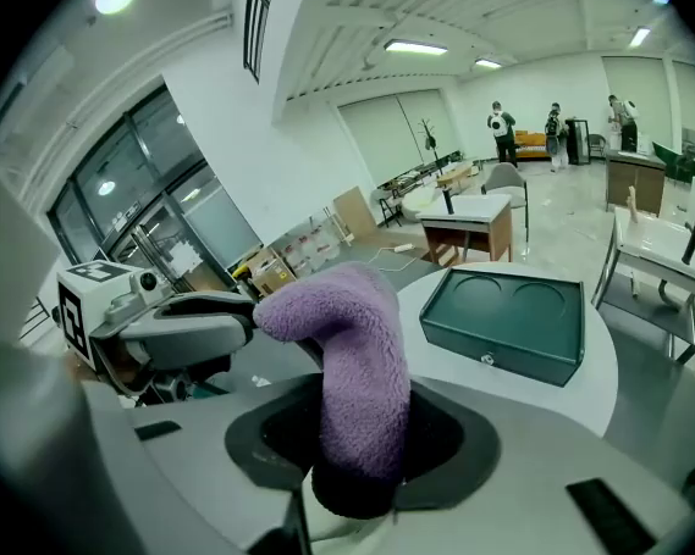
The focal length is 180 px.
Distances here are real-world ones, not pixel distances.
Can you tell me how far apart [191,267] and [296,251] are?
218.3 cm

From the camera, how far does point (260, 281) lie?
8.250ft

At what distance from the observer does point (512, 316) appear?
0.21 meters

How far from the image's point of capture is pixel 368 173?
135.85 inches

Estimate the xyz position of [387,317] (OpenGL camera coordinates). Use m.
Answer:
(0.019, -0.020, -0.086)

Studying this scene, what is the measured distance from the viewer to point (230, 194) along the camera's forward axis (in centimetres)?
262.6

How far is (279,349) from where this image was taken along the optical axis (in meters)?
1.72

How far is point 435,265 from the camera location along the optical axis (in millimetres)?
1536

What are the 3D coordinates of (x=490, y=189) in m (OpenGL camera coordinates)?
(1.603, 1.027, -1.644)

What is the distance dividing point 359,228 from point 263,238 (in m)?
1.79

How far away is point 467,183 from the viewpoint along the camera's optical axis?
361.6cm

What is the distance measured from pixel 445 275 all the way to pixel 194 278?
4160 mm

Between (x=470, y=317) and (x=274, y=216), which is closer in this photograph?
(x=470, y=317)

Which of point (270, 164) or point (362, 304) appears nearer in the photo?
point (362, 304)

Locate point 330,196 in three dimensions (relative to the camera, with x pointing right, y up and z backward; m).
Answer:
(-0.329, 1.493, -3.278)

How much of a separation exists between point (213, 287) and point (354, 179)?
3.46 metres

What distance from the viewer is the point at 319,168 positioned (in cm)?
307.2

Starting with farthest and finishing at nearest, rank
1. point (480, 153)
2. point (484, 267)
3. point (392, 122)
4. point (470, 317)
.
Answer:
point (480, 153) → point (392, 122) → point (484, 267) → point (470, 317)

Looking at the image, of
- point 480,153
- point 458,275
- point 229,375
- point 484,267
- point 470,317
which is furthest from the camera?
point 480,153

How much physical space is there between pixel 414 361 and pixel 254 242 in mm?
3469

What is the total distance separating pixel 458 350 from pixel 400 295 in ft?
0.76

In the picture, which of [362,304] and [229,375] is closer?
[362,304]

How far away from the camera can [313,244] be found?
2837mm
